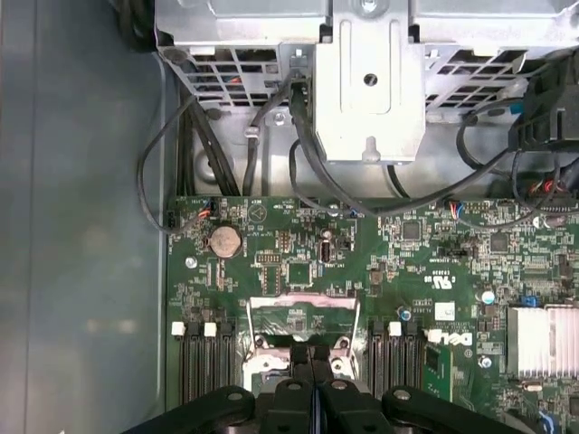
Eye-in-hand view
Q1. Would you say the green board near (x=425, y=262) lies more than 0.5 meters from where the camera is? True or false?
A1. False.

Q2. Need depth of the spot at (x=514, y=247) from the camera. [meters]
A2. ~0.23 meters.

Q3. Tell me the distance from the viewpoint to the spot at (x=323, y=261). [meters]
A3. ~0.22 meters.

